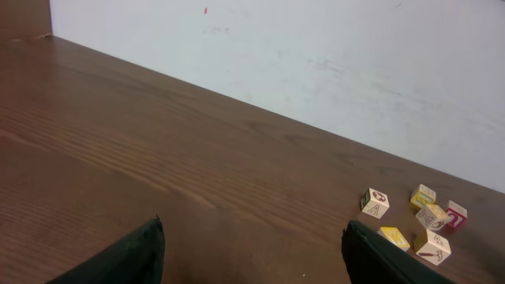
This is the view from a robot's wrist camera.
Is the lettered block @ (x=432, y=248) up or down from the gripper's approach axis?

It's down in the gripper's frame.

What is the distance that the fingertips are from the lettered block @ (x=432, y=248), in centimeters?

The lettered block @ (x=432, y=248) is 36.1 centimeters away.

